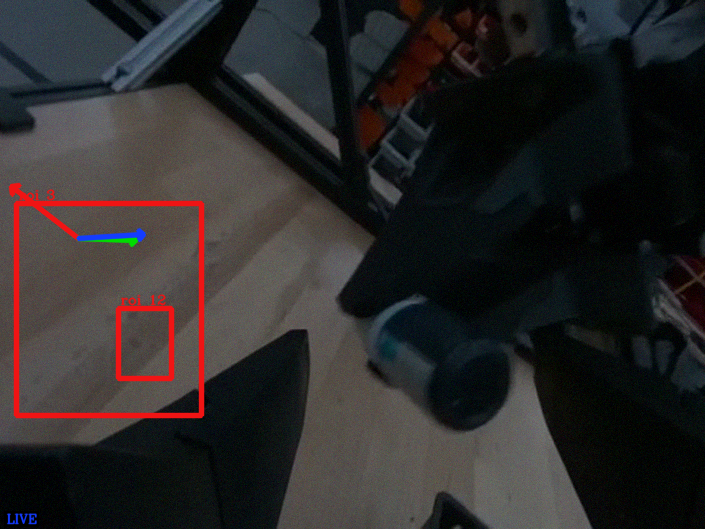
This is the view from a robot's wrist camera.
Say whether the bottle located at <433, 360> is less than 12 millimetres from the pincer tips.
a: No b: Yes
a: No

